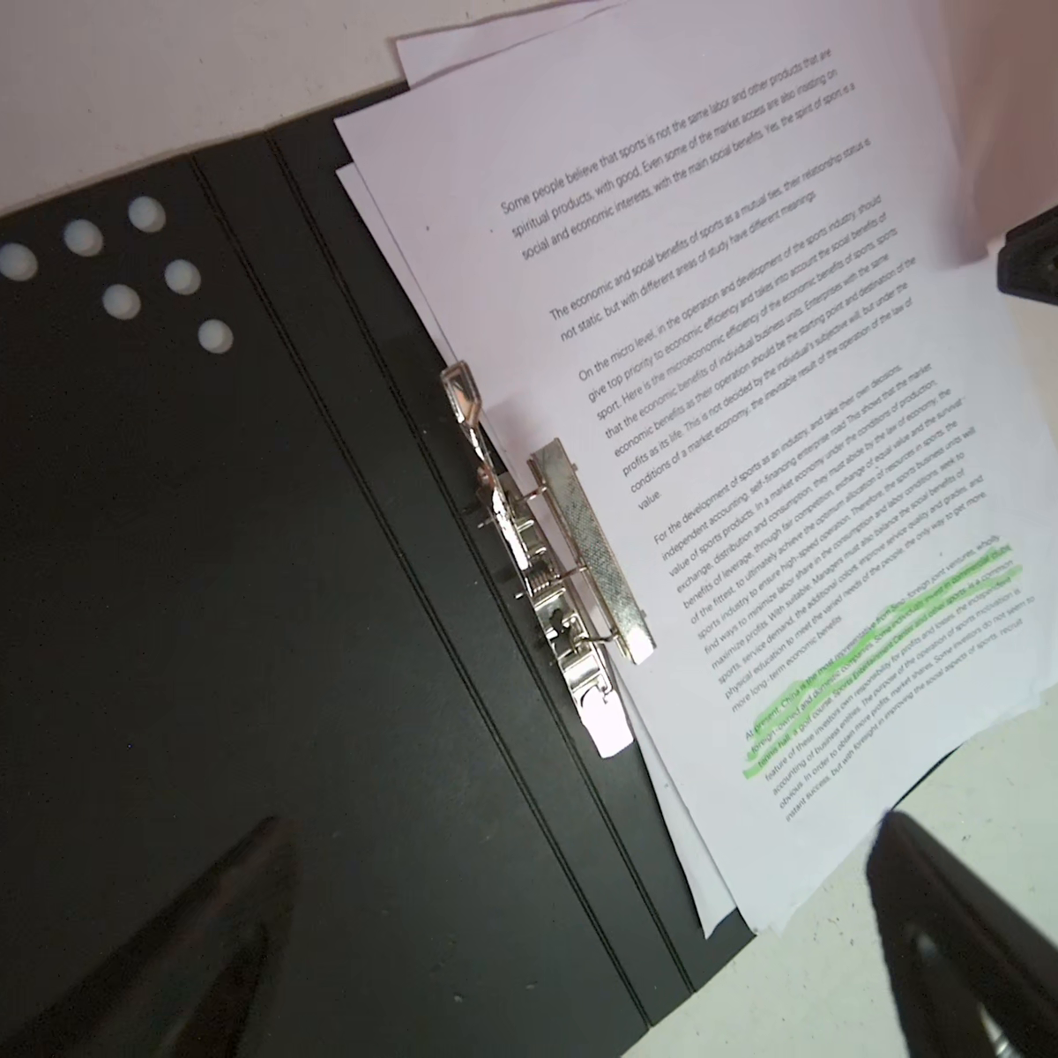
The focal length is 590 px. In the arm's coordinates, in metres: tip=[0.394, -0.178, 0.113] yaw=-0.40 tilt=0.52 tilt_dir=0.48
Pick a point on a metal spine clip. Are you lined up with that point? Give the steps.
Metal spine clip: at (585, 589)
Spot straight below the gripper: (461, 671)
Gap right in the image ≈ 0.041 m
Gap up in the image ≈ 0.023 m
Image right, in the arm's axes = (cos(yaw), sin(yaw)) = (cos(-0.40), sin(-0.40)) = (0.921, -0.389)
Image up, in the arm's axes = (-sin(yaw), cos(yaw)) = (0.389, 0.921)
Move = gap right × image right + gap up × image up = 0.041 × (0.921, -0.389) + 0.023 × (0.389, 0.921) = (0.047, 0.005) m
Goal = tip + move = (0.394, -0.178) + (0.047, 0.005) = (0.441, -0.173) m
Distance to move = √(0.047² + 0.005²) = 0.047 m
Lined up (within 0.02 m)? 0.047 ≥ 0.02, so no
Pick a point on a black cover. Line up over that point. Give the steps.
Black cover: at (122, 604)
Spot straight below the gripper: (461, 671)
Gap right in the image ≈ -0.087 m
Gap up in the image ≈ 0.027 m
Image right, in the arm's axes = (cos(yaw), sin(yaw)) = (cos(-0.40), sin(-0.40)) = (0.921, -0.389)
Image up, in the arm's axes = (-sin(yaw), cos(yaw)) = (0.389, 0.921)
Move = gap right × image right + gap up × image up = -0.087 × (0.921, -0.389) + 0.027 × (0.389, 0.921) = (-0.070, 0.059) m
Goal = tip + move = (0.394, -0.178) + (-0.070, 0.059) = (0.324, -0.119) m
Distance to move = √((-0.070)² + 0.059²) = 0.092 m
Lined up to begin with (within 0.02 m)? 0.092 ≥ 0.02, so no
